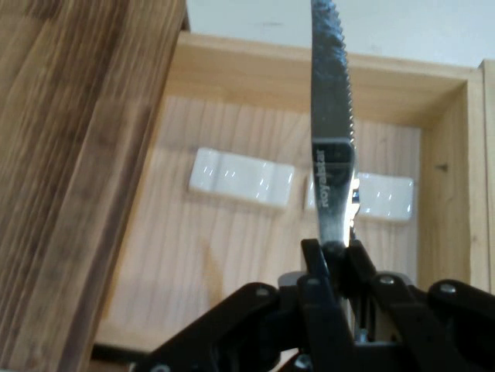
The true width of the white block at 227,174 is 4.6 centimetres.
End to end, the white block at 227,174 spans about 10.2 centimetres.
